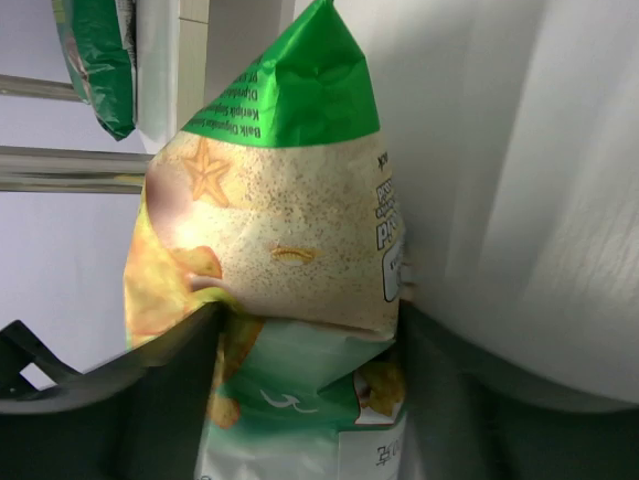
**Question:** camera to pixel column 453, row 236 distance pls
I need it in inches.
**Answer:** Approximately 5.6 inches

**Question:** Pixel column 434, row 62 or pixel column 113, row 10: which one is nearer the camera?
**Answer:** Pixel column 434, row 62

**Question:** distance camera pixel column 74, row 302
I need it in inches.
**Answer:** Approximately 32.4 inches

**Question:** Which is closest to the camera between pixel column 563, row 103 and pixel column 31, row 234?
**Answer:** Pixel column 563, row 103

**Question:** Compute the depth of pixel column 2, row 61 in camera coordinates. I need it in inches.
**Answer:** Approximately 25.6 inches

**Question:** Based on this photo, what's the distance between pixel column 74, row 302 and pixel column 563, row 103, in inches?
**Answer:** Approximately 35.7 inches

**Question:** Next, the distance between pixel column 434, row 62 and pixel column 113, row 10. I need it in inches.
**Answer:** Approximately 17.9 inches

